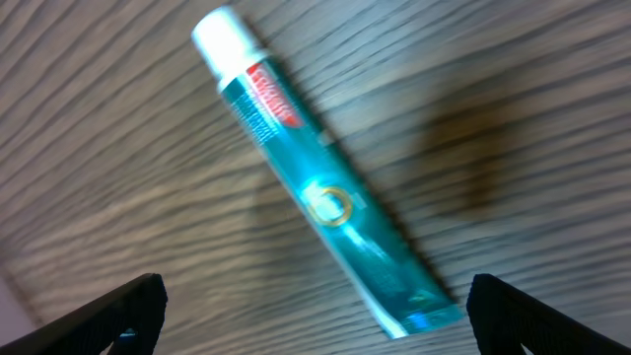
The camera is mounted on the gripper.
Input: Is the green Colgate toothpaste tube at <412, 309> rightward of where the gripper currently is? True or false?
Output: True
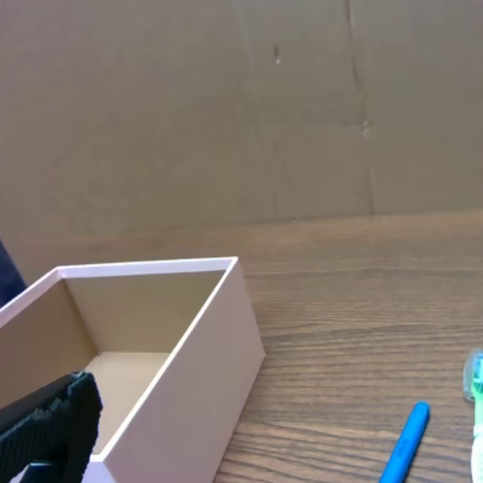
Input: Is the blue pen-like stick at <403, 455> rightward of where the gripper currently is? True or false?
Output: True
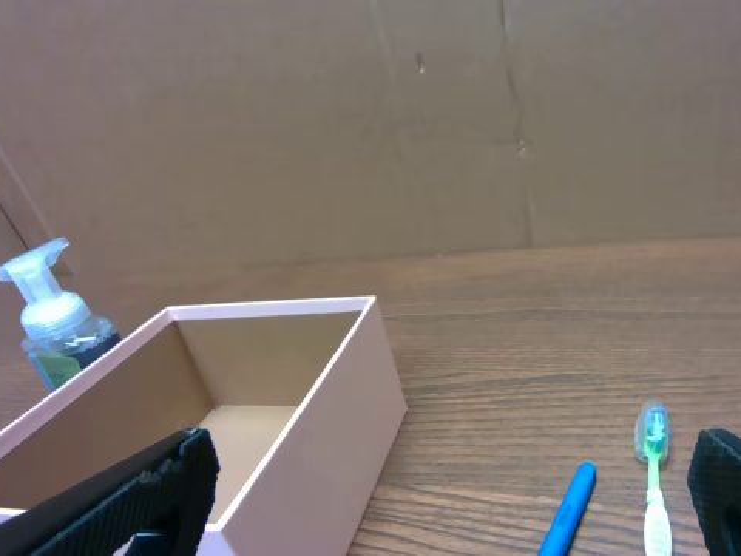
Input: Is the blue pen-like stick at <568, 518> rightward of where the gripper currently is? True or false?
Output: True
